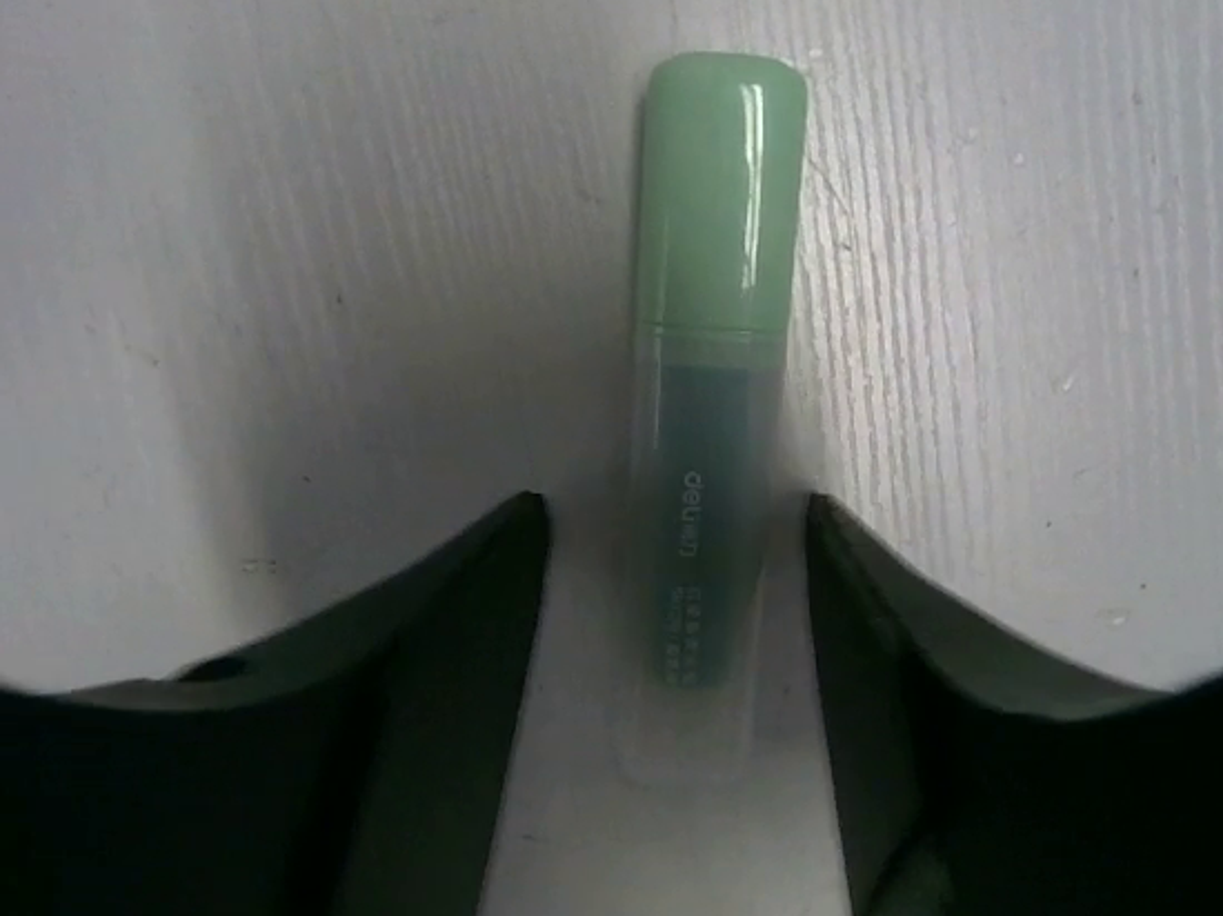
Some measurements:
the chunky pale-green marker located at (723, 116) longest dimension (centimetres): 10.3
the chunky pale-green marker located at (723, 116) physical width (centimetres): 2.3
